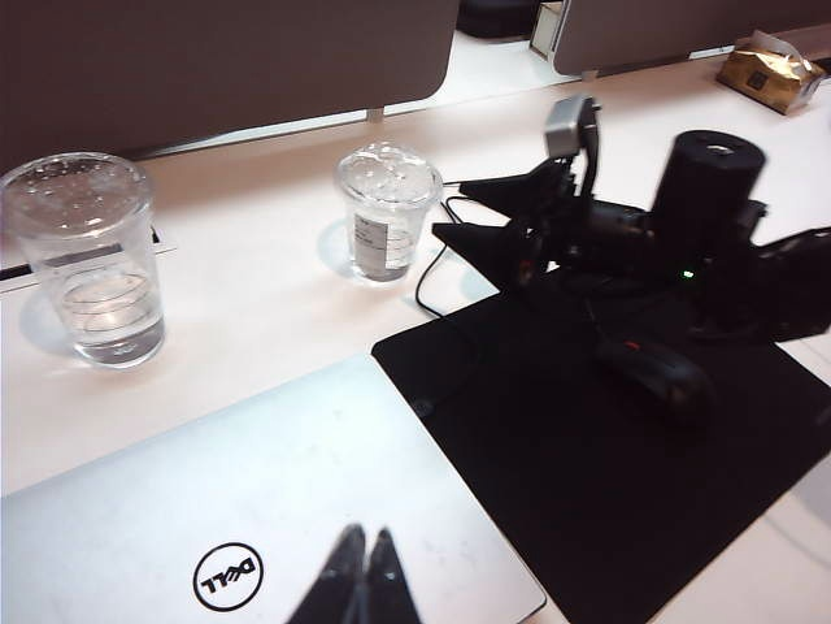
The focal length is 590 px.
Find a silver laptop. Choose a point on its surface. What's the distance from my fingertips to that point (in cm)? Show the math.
Where the fingertips would meet: at (368, 550), depth: about 9.5 cm
Silver laptop: at (155, 521), depth: about 37.3 cm
Forward = object depth - fingertip depth = 37.3 - 9.5 = 27.8 cm
Right of the fingertips: about -16.1 cm
Down from the fingertips: about 9.3 cm
Distance = sqrt(forward^2 + right^2 + down^2) = sqrt(27.8^2 + (-16.1)^2 + 9.3^2) = 33.4 cm
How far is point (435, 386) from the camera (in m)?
0.495
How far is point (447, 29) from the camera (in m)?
0.737
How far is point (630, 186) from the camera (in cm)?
76.9
